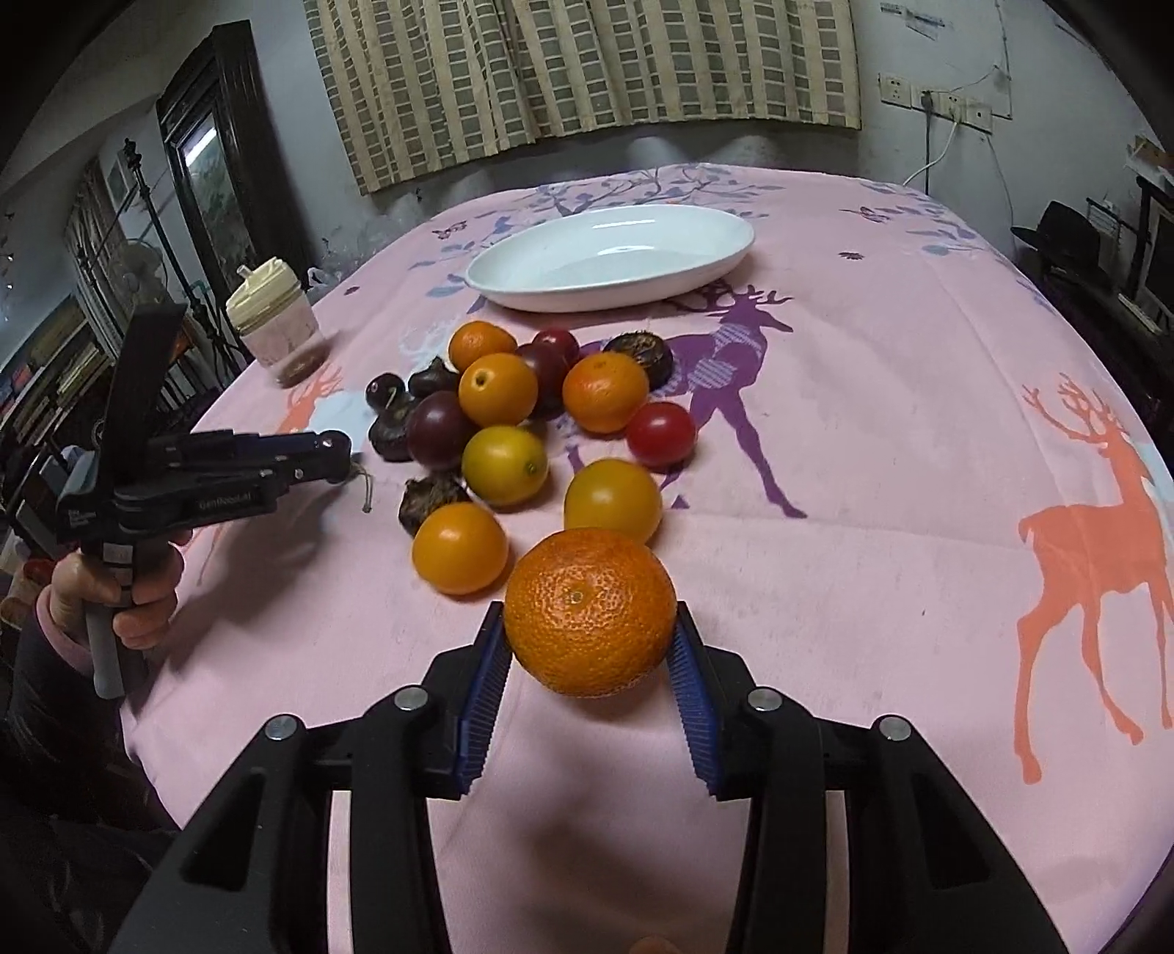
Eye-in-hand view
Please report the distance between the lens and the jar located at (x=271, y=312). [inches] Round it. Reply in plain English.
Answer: Maybe 13 inches.
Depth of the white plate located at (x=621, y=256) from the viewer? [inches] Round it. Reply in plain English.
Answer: Maybe 15 inches.
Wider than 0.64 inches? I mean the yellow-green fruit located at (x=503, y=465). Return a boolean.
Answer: True
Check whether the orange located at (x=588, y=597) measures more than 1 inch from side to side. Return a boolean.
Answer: True
